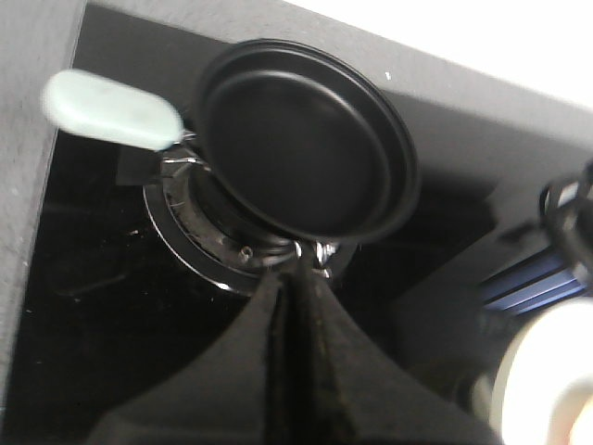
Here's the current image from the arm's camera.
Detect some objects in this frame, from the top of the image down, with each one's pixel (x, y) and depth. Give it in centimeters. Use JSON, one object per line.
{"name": "black frying pan", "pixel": [296, 137], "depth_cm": 33.5}
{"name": "black gas stove", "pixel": [109, 313], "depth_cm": 27.6}

